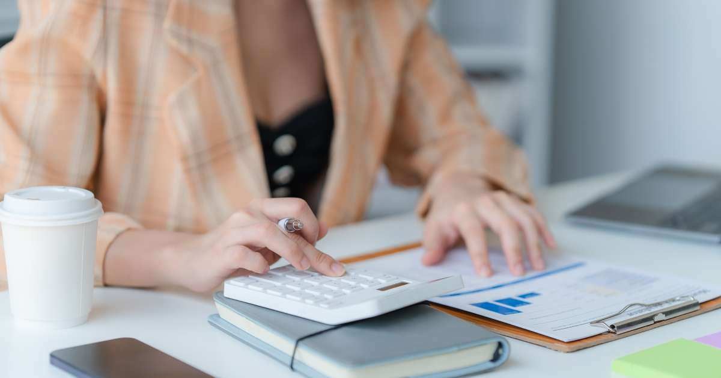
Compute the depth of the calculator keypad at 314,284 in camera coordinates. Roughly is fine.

approx. 97 cm

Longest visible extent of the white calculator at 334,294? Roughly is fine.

approx. 19 cm

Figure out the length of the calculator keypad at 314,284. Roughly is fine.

approx. 13 cm

